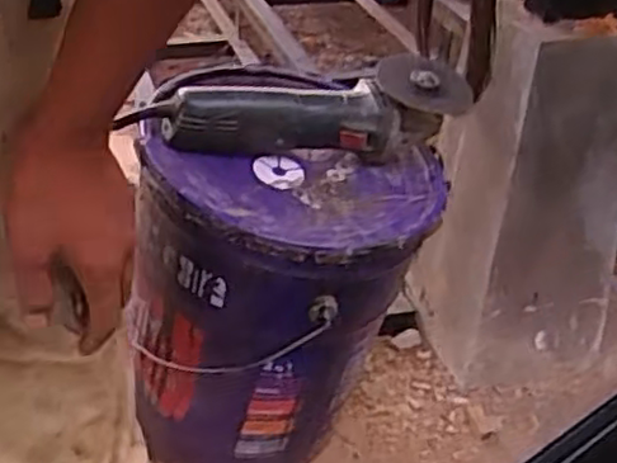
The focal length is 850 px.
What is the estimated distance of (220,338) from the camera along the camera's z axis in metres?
0.804

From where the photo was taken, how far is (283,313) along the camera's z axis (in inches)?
30.39

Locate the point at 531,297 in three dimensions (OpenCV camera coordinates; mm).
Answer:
(277, 82, 1051)

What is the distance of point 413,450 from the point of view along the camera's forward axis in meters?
1.017

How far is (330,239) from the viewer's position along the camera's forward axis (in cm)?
72.4

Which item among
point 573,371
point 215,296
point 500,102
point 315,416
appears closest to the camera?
point 215,296

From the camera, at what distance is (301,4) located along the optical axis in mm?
2226

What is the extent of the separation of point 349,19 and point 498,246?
1.272 metres

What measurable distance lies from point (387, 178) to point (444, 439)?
371mm

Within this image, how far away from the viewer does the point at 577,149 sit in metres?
0.983

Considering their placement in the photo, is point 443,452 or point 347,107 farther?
point 443,452

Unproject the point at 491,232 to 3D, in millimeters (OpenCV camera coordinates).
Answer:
(220, 2, 1017)

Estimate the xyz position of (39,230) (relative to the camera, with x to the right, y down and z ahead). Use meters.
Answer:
(-0.162, -0.001, 0.516)

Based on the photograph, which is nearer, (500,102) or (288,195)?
(288,195)

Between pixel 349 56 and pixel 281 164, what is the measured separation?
1.373 meters

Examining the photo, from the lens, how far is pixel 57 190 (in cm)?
51.2

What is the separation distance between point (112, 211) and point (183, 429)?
0.428 metres

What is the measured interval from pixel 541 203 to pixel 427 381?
0.920 feet

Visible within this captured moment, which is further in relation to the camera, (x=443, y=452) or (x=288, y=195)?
(x=443, y=452)

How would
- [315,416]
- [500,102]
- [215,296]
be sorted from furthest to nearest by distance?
[500,102] > [315,416] > [215,296]

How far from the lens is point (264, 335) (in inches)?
30.82

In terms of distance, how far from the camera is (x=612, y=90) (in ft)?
3.094

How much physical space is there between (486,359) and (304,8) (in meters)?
1.371
